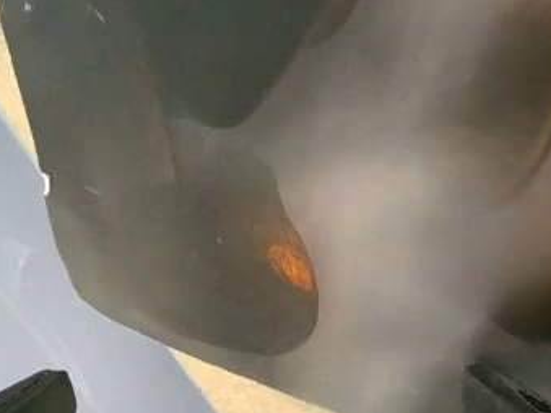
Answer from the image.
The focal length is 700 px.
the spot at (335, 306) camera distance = 15.9 centimeters
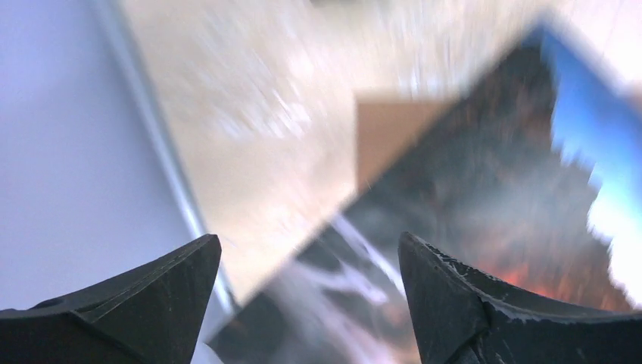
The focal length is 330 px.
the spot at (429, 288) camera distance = 10.7 centimeters
